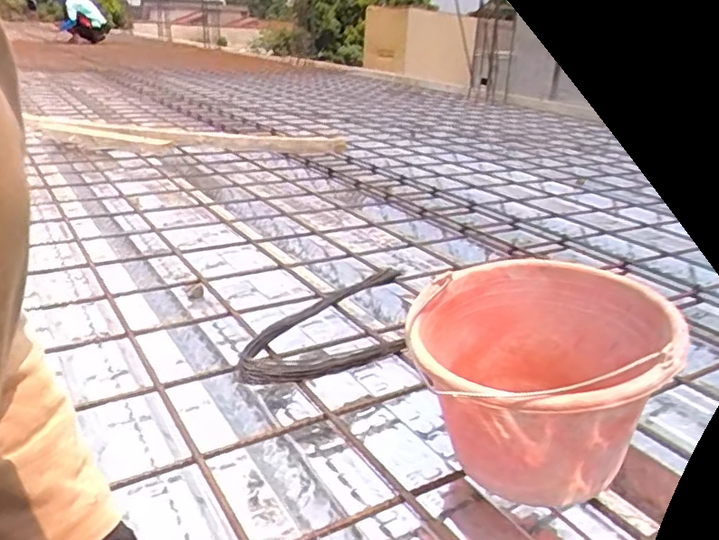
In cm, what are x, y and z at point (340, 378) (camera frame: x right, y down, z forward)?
(-2.6, 14.4, 81.7)

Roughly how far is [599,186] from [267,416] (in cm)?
153.3

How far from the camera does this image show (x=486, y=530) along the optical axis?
582 millimetres

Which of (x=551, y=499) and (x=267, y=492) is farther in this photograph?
(x=267, y=492)

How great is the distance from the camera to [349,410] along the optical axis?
729 millimetres

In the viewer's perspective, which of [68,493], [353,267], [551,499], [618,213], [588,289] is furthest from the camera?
[618,213]

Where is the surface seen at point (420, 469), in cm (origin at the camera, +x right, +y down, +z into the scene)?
(6.5, 21.3, 65.7)

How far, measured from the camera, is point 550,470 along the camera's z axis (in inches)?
20.52

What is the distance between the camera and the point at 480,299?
0.667 m

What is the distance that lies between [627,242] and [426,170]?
80.5cm

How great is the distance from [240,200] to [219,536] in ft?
4.321

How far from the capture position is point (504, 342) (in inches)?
27.08

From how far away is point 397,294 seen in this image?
111.9 centimetres

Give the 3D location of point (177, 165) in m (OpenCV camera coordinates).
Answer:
(-0.705, -0.404, 2.373)

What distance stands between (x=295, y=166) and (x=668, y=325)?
1781mm

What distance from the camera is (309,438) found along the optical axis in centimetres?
70.8

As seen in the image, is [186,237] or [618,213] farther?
[618,213]

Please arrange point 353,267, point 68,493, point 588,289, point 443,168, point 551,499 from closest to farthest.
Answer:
point 68,493 → point 551,499 → point 588,289 → point 353,267 → point 443,168

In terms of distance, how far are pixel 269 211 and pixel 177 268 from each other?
428mm

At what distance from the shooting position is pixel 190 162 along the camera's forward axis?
2.346m

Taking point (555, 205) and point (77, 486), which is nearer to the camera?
point (77, 486)

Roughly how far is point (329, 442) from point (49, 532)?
443mm

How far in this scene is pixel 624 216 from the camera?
5.534 feet
